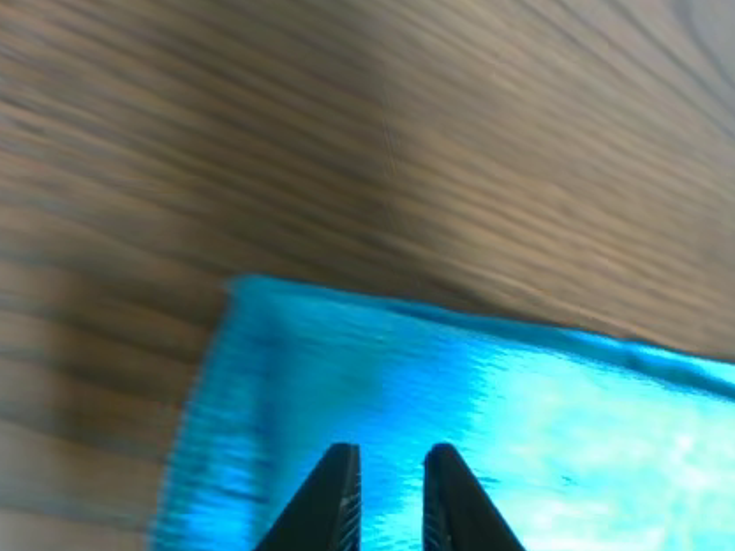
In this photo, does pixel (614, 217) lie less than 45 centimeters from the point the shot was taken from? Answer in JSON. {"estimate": true}
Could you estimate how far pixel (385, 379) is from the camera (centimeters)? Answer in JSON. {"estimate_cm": 15.7}
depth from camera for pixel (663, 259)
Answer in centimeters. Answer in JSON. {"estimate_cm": 22.7}
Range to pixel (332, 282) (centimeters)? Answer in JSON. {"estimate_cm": 15.7}
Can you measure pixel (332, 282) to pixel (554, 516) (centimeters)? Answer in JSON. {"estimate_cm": 10.3}
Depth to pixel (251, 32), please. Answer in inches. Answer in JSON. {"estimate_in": 6.0}
